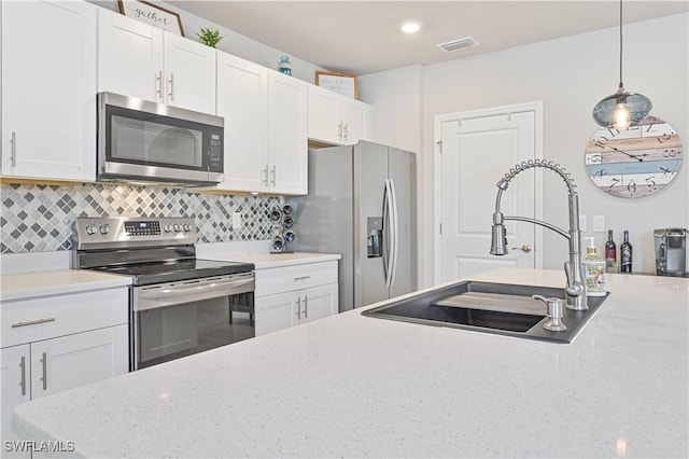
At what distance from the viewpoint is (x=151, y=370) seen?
896mm

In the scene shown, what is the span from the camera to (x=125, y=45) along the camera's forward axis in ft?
8.11

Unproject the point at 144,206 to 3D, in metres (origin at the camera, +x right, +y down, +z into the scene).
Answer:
(-1.22, -0.14, 2.88)

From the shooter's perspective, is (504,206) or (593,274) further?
(504,206)

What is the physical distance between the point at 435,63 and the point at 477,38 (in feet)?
2.03

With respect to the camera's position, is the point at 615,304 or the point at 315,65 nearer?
the point at 615,304

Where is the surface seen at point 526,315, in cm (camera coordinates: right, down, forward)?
(61, 29, 158)

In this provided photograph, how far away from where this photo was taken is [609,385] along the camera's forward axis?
0.81 m

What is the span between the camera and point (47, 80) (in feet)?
7.14

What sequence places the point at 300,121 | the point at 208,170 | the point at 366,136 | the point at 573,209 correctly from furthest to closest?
the point at 366,136 > the point at 300,121 > the point at 208,170 > the point at 573,209

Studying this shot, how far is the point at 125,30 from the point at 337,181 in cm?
169

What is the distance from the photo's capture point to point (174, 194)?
3074mm

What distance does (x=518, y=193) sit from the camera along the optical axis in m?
3.75

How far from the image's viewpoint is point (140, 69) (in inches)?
100

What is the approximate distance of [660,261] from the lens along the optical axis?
3.04m

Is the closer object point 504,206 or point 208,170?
point 208,170

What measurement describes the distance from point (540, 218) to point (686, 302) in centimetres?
214

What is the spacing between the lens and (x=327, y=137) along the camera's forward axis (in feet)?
12.8

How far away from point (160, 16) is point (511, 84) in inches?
105

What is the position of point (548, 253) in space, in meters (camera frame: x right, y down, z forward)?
(1.59, 0.19, 3.67)

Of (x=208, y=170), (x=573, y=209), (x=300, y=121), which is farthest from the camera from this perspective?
(x=300, y=121)

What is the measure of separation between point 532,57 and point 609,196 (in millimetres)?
1247

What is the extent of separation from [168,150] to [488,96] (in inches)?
103
